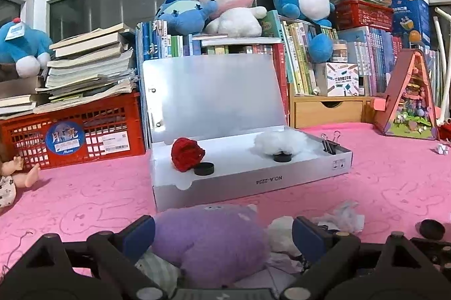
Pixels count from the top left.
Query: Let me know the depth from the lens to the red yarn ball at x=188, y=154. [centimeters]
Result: 41.0
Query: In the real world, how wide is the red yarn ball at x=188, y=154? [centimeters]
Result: 5.3
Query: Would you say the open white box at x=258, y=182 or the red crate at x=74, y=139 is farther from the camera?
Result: red crate
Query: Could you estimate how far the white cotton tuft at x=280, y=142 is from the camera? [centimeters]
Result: 44.1
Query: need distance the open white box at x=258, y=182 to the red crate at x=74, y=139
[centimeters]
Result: 43.3
